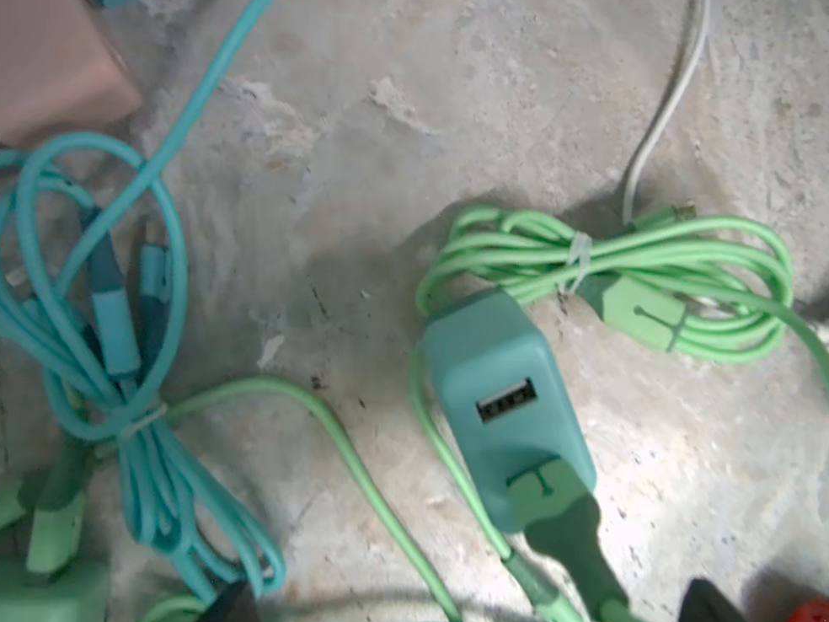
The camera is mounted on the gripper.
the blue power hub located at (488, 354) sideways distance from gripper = 0.2 in right.
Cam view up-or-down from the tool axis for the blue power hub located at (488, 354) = Up.
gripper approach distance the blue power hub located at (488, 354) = 1.9 in.
